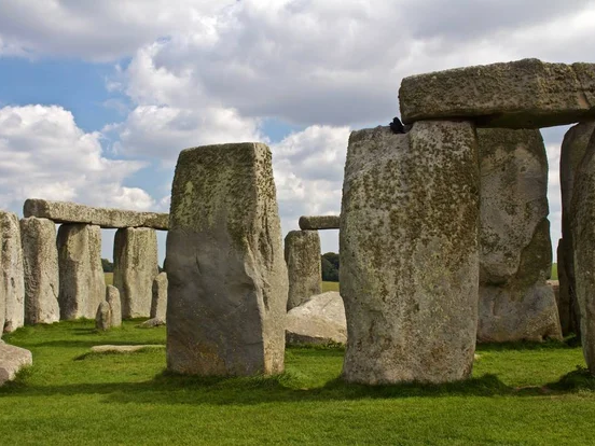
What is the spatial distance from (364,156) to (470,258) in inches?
59.0

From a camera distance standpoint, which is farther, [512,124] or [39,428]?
[512,124]

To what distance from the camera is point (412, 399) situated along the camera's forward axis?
26.1 ft

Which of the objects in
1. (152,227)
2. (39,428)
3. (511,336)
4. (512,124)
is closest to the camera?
(39,428)

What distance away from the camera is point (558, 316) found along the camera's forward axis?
48.8 feet

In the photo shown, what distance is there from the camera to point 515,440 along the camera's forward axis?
656cm

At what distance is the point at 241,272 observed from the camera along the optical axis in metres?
9.54

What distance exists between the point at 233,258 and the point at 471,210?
2.72 m

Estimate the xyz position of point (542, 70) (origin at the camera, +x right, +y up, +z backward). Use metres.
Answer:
(2.40, 1.49, -8.45)

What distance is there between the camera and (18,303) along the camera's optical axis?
18368 mm

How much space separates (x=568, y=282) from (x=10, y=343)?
991 cm

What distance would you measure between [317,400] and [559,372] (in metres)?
3.60

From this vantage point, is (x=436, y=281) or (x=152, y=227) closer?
(x=436, y=281)

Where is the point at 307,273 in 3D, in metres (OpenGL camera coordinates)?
(0.30, -1.45, -24.94)

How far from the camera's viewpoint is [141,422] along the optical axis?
7463mm

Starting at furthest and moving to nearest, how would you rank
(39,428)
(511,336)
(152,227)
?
(152,227)
(511,336)
(39,428)

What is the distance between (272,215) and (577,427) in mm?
4284

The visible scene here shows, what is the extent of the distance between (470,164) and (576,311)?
23.4 ft

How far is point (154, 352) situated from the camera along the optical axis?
12.9 meters

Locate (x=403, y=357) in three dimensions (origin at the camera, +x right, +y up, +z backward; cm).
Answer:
(103, -130, -840)

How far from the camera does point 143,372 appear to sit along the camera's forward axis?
10.8 metres

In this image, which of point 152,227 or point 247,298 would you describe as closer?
point 247,298

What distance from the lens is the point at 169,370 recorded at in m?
10.0
